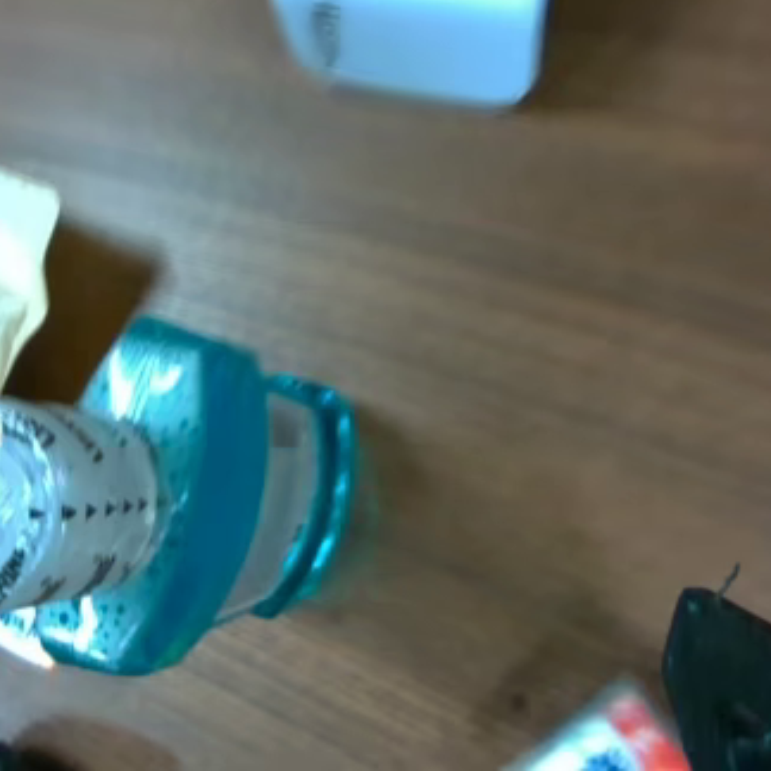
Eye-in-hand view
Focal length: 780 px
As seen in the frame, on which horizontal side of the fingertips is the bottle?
left
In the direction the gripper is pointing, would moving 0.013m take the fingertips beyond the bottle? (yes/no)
no
